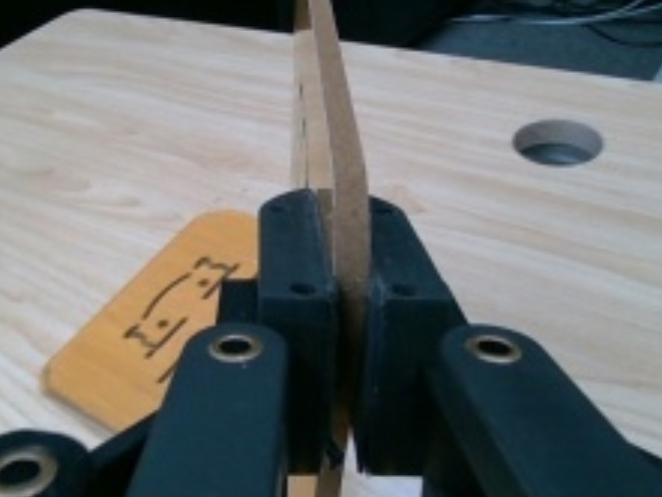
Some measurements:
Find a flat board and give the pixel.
(x=154, y=315)

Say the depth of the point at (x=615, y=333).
291 millimeters

